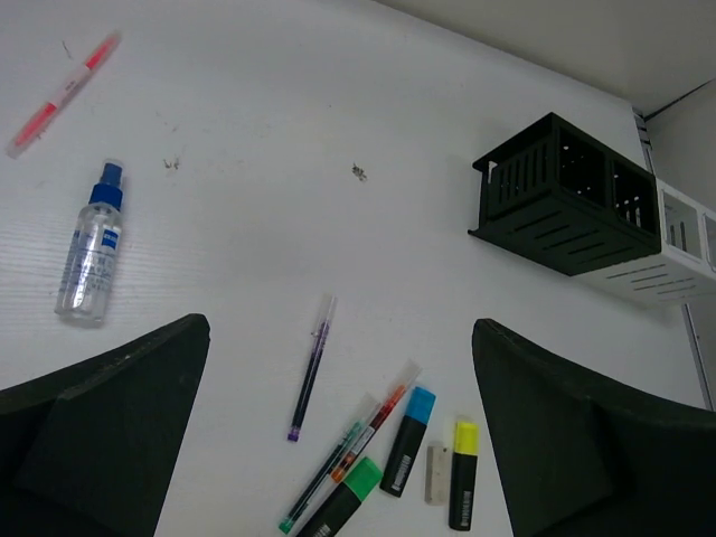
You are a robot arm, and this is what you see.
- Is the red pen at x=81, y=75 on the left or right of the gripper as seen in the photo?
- Left
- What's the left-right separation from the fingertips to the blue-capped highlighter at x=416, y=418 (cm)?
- Right: 6.8 centimetres
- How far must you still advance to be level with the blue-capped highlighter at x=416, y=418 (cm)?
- 8.5 centimetres
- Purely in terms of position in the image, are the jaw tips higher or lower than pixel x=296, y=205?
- Lower
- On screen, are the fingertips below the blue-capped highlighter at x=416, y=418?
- No
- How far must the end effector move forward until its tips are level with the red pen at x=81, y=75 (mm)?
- 299 millimetres
